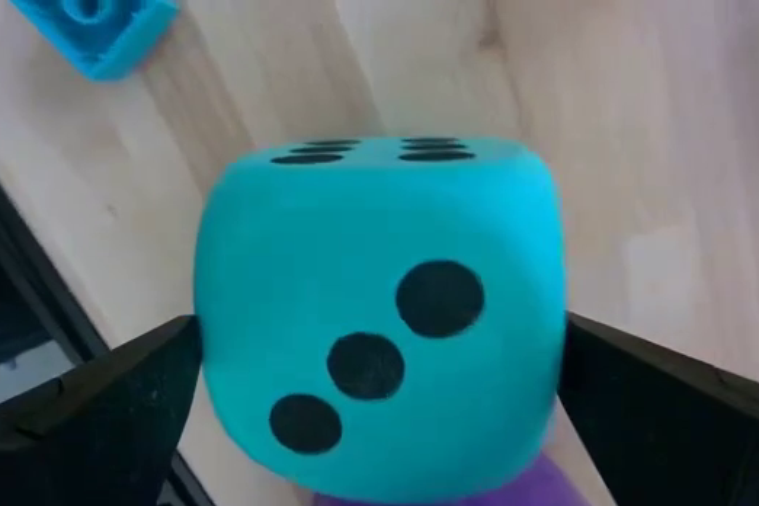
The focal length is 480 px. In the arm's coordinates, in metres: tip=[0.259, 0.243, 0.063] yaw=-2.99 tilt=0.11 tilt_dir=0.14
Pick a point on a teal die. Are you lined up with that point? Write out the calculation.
Teal die: pixel (378, 311)
Going straight down, the gripper lands at: (386, 338)
Gap right in the image ≈ -0.002 m
Gap up in the image ≈ 0.014 m
Image right, in the arm's axes = (cos(yaw), sin(yaw)) = (cos(-2.99), sin(-2.99)) = (-0.989, -0.151)
Image up, in the arm's axes = (-sin(yaw), cos(yaw)) = (0.151, -0.989)
Move = gap right × image right + gap up × image up = -0.002 × (-0.989, -0.151) + 0.014 × (0.151, -0.989) = (0.004, -0.014) m
Target = tip + move = (0.259, 0.243) + (0.004, -0.014) = (0.263, 0.229) m
Distance to move = √(0.004² + (-0.014)²) = 0.015 m
Lined up (within 0.02 m)? 0.015 < 0.02, so yes
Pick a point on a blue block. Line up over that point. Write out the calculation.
Blue block: pixel (96, 28)
Going straight down, the gripper lands at: (386, 338)
Gap right in the image ≈ -0.086 m
Gap up in the image ≈ 0.071 m
Image right, in the arm's axes = (cos(yaw), sin(yaw)) = (cos(-2.99), sin(-2.99)) = (-0.989, -0.151)
Image up, in the arm's axes = (-sin(yaw), cos(yaw)) = (0.151, -0.989)
Move = gap right × image right + gap up × image up = -0.086 × (-0.989, -0.151) + 0.071 × (0.151, -0.989) = (0.096, -0.057) m
Target = tip + move = (0.259, 0.243) + (0.096, -0.057) = (0.355, 0.186) m
Distance to move = √(0.096² + (-0.057)²) = 0.112 m
Lined up to begin with (within 0.02 m)? 0.112 ≥ 0.02, so no
